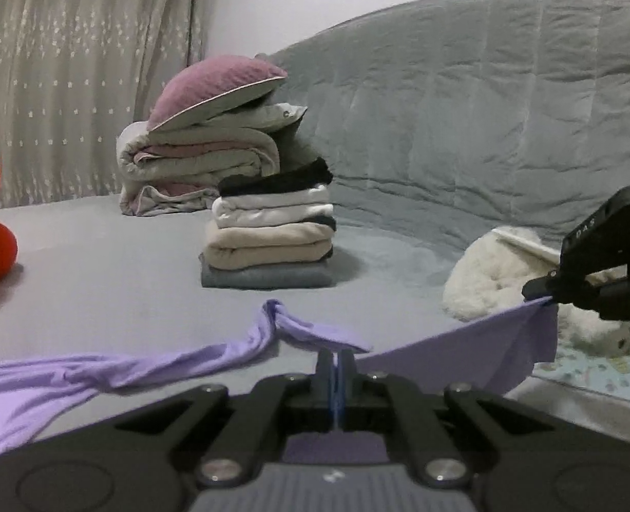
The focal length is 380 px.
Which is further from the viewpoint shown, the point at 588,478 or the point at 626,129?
the point at 626,129

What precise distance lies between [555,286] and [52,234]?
1011 millimetres

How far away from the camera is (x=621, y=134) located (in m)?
0.482

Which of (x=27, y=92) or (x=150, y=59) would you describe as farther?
(x=150, y=59)

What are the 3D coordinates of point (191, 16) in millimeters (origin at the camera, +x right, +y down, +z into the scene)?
(-878, -1664, 2195)

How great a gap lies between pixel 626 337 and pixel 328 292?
1.387 ft

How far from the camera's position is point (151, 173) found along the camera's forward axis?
3.334ft

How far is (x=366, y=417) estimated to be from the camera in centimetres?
9.8

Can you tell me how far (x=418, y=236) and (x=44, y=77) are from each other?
235.0 cm

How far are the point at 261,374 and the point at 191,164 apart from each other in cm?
88.7

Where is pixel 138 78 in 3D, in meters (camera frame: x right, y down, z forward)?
(-1.147, -1.149, 2.104)

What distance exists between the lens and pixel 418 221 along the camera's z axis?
2.680 feet

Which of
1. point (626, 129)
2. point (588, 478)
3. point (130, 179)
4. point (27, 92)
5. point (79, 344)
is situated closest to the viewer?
point (588, 478)

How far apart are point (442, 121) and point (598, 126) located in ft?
1.213

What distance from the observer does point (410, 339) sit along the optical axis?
42.1 centimetres

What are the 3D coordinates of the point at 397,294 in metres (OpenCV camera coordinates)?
(0.120, 0.056, 0.550)

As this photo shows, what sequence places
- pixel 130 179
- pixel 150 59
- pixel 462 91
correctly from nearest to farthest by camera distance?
1. pixel 462 91
2. pixel 130 179
3. pixel 150 59

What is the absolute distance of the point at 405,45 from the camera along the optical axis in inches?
36.09

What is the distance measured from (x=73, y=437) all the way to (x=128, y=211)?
1.121 meters

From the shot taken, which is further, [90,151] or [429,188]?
[90,151]

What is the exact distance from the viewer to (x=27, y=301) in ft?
1.457

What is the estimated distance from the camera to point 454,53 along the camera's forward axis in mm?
787

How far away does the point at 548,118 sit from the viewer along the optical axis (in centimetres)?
60.3
